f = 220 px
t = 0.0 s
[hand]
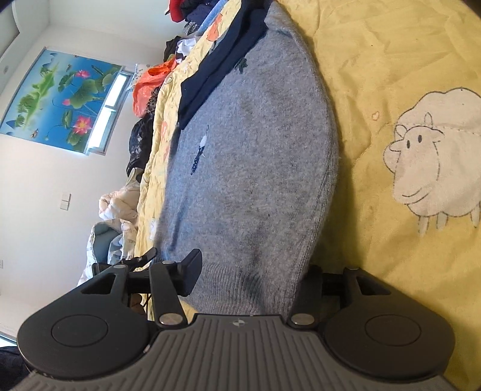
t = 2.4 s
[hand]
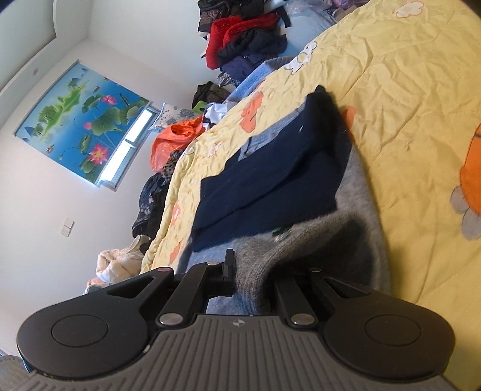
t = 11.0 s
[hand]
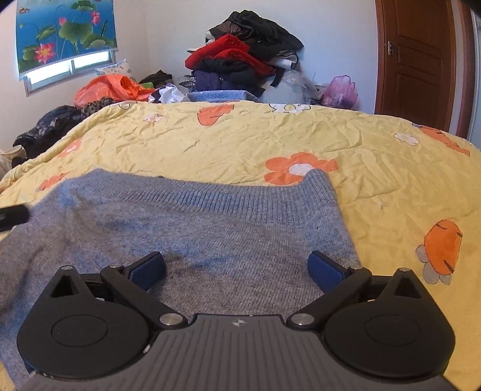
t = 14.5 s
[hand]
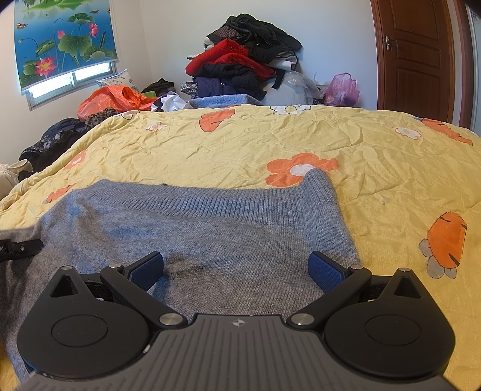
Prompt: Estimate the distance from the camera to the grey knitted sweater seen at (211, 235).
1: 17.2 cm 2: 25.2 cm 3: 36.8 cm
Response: 1

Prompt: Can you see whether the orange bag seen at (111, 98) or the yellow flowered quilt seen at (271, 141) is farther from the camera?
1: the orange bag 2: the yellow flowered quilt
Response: 1

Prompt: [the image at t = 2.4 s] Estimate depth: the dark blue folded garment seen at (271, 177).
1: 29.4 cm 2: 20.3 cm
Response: 1

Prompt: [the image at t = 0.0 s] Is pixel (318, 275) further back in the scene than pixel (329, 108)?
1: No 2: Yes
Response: 1

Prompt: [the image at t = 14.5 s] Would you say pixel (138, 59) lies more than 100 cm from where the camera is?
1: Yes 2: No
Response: 1

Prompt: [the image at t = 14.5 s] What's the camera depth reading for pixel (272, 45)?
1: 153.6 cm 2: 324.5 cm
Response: 1

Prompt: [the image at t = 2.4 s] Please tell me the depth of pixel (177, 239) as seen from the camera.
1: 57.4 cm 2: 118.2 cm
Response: 1

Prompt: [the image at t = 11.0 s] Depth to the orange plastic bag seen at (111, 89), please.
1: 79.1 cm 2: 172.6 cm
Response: 1

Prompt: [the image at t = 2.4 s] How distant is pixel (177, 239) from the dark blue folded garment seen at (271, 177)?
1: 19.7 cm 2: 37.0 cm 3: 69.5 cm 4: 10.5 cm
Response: 2

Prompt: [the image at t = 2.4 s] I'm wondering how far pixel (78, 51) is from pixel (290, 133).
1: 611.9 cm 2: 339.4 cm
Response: 2

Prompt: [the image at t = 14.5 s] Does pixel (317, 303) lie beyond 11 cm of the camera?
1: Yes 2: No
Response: 2

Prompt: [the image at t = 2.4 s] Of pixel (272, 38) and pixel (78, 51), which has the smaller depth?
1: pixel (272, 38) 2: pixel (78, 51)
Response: 1

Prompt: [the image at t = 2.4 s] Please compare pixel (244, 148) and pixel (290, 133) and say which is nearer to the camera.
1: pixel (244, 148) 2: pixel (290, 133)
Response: 2

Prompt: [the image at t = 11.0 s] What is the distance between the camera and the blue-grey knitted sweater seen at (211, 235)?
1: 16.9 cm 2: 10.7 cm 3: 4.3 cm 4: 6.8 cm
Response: 1

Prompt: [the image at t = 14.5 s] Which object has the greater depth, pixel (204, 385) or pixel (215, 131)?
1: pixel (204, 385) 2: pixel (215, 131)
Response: 2

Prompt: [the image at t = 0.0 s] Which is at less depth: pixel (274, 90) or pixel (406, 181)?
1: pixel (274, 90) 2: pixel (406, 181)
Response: 2

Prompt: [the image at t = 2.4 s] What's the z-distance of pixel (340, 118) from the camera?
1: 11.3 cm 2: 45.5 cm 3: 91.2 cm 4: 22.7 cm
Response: 4

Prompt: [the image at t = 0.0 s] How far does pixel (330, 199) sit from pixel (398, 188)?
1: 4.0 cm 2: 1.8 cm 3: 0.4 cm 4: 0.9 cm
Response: 1

